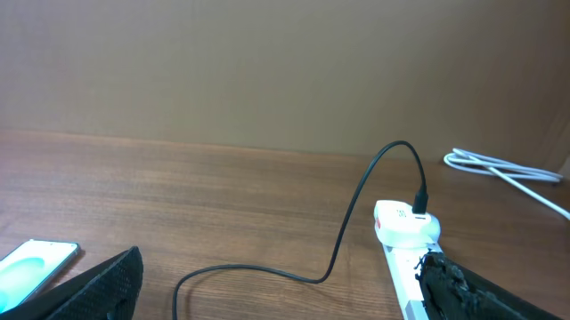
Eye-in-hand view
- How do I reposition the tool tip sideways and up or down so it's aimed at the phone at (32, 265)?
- 270 millimetres to the left; 162 millimetres down
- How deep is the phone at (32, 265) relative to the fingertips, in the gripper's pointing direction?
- around 160 millimetres
